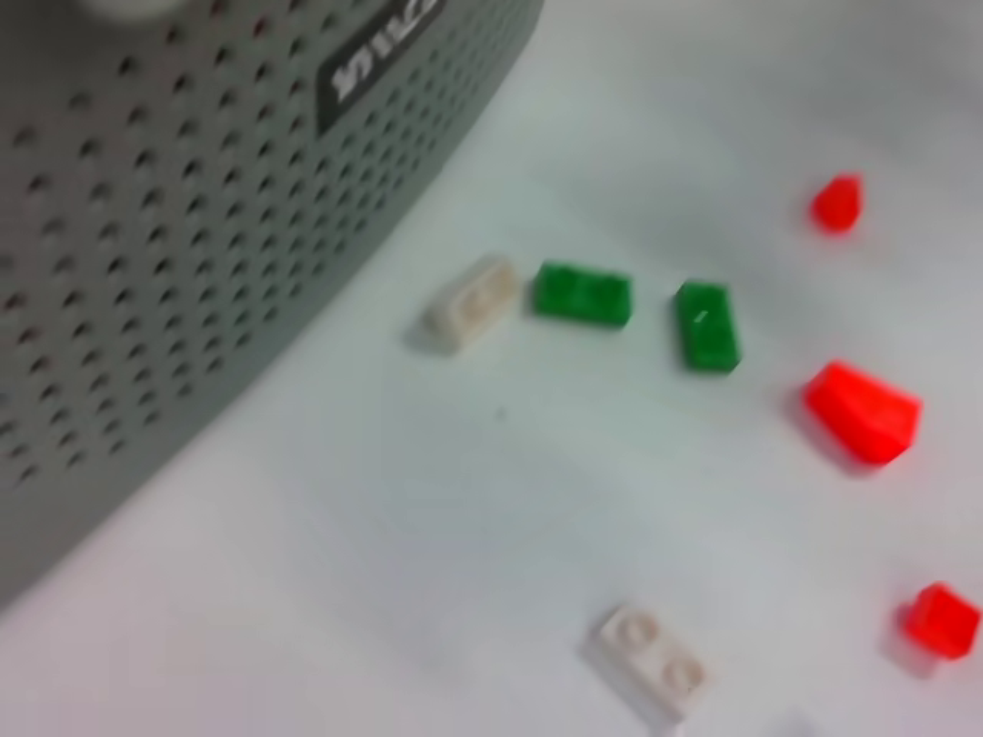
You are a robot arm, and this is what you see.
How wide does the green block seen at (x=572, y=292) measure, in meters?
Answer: It measures about 0.018m.
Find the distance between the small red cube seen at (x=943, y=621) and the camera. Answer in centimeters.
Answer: It's roughly 26.9cm from the lens.
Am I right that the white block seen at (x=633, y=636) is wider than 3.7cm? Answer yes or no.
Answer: no
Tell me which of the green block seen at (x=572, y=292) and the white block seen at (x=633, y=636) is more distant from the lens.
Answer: The green block is farther.
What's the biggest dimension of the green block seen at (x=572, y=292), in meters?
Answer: 0.032m or so.
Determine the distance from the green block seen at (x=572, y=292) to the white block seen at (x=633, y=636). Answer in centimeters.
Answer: That's roughly 11.3cm.
